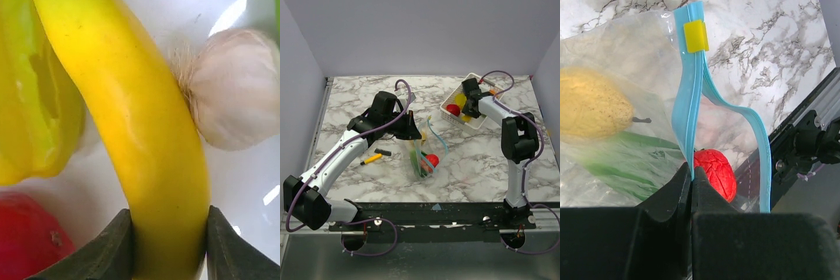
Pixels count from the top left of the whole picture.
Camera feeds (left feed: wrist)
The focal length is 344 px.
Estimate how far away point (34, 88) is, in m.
0.125
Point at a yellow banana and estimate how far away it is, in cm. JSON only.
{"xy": [133, 117], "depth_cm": 10.8}
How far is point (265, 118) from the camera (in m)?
0.121
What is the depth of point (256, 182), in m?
0.170
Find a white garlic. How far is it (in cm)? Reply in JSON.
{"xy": [241, 87], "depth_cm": 11.7}
